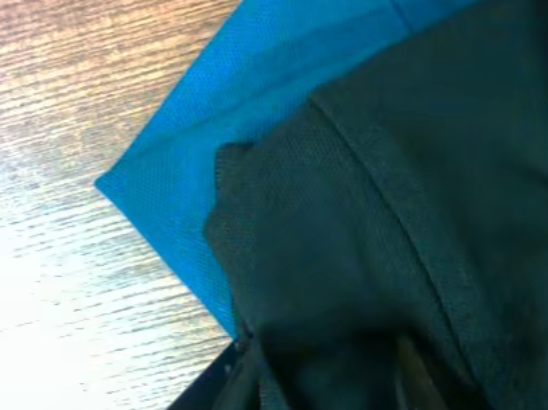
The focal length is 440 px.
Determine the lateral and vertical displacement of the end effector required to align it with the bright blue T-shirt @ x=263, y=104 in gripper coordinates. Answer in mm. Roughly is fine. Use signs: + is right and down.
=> (-22, -43)
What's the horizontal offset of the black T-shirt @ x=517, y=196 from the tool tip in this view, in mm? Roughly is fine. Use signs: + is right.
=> 47
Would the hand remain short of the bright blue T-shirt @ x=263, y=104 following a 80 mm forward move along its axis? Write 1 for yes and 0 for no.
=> 0
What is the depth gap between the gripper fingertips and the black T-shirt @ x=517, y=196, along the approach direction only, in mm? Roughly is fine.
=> 33
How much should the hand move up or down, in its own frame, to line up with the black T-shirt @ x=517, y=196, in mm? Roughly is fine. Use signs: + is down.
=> -23
